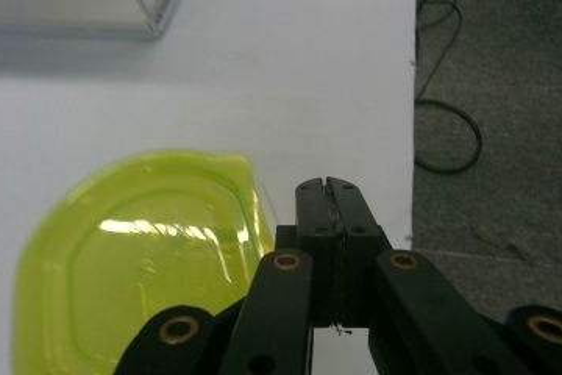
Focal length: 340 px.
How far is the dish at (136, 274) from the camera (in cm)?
20.1
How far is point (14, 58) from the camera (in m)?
0.29
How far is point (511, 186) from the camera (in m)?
0.99
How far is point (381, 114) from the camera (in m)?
0.23
